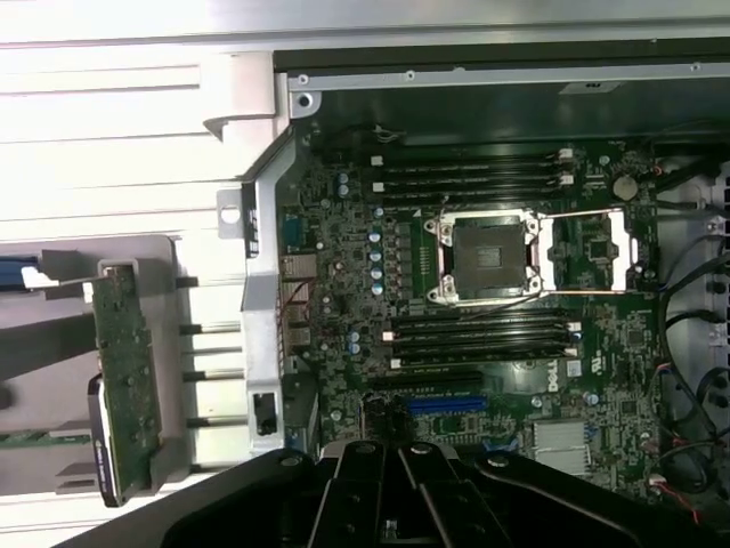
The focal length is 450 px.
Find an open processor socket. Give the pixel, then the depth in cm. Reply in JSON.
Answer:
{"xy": [485, 257], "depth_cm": 35.8}

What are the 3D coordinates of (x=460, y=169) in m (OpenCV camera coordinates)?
(0.076, -0.087, 0.355)

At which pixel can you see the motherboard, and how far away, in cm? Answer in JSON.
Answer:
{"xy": [342, 285], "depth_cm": 35.7}

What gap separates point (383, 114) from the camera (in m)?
0.262

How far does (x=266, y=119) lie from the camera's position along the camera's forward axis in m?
0.207

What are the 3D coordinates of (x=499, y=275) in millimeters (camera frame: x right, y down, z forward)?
(108, -3, 359)

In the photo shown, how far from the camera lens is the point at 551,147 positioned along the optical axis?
354 millimetres

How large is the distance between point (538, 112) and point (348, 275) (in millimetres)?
177

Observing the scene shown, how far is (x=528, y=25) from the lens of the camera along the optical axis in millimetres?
367

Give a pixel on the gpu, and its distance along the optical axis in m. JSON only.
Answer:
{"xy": [122, 365], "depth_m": 0.309}

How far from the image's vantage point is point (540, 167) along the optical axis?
355 millimetres

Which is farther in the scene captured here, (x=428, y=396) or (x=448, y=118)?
(x=428, y=396)

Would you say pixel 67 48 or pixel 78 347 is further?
pixel 67 48

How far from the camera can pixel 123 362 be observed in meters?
0.311

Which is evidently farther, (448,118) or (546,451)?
(546,451)

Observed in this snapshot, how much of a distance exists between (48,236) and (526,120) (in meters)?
0.385

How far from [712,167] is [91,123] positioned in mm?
518

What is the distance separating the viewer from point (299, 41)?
0.367 m

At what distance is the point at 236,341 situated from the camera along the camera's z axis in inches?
14.82

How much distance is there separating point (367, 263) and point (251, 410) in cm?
17.4
